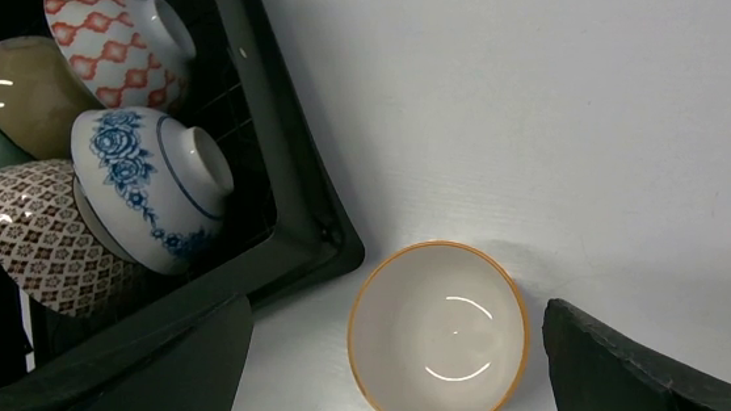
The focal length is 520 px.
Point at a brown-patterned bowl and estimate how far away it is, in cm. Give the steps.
Position in the image: (41, 240)
Endpoints: (6, 169), (100, 309)
Apparent size = √((100 − 6)² + (309 − 169)²) = 169 px
Real size ≈ 10.6 cm
Depth = focal length × real size ÷ apparent size = 520 × 10.6 ÷ 169 = 32.6 cm
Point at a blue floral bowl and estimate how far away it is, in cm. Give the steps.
Position in the image: (155, 176)
Endpoints: (101, 224), (198, 127)
Apparent size = √((198 − 101)² + (224 − 127)²) = 137 px
Real size ≈ 8.4 cm
Depth = focal length × real size ÷ apparent size = 520 × 8.4 ÷ 137 = 31.9 cm
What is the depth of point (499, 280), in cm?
34.9
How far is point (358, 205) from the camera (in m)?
0.404
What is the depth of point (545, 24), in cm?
38.4
